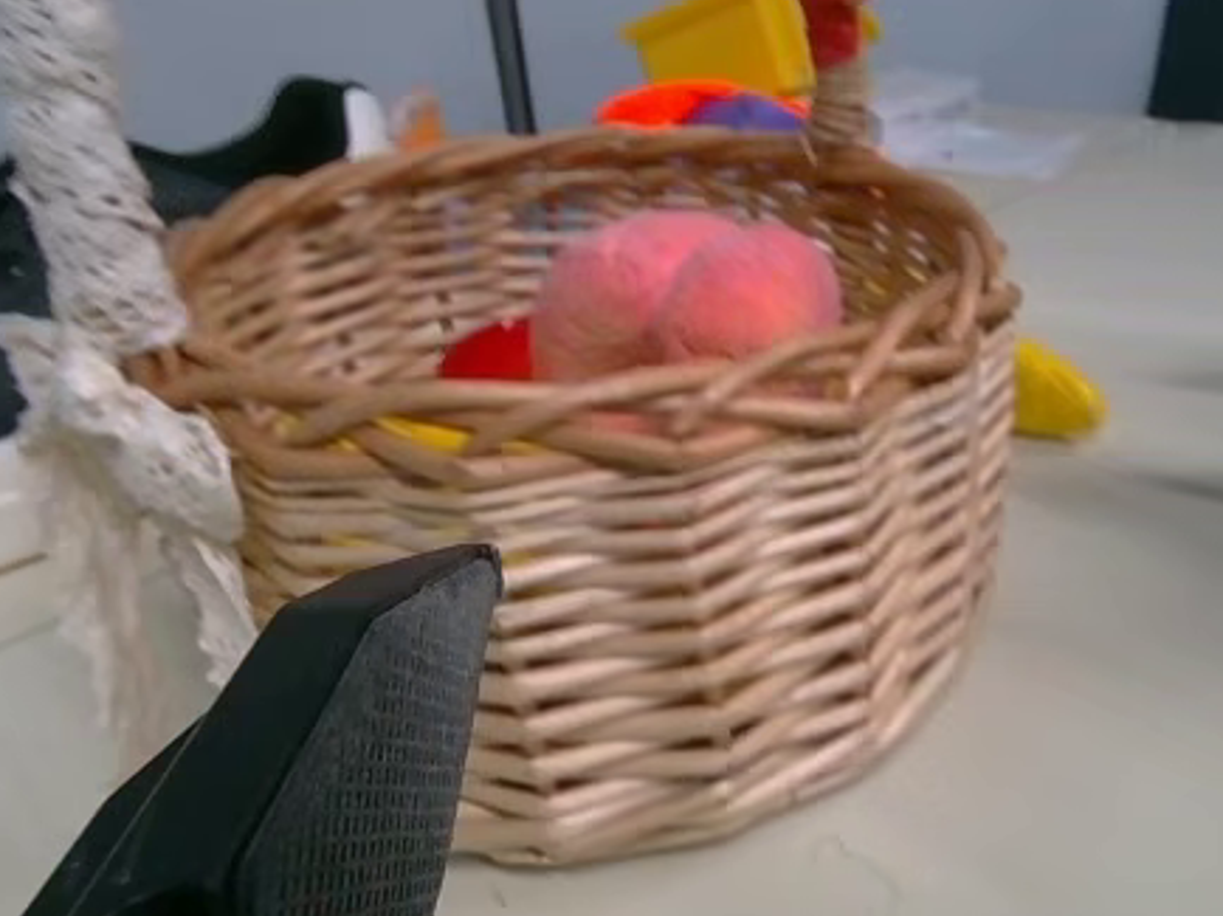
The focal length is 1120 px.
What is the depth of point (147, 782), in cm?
6.3
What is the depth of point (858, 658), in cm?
21.7
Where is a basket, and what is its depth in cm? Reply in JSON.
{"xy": [750, 565], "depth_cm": 19.3}
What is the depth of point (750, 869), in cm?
21.3
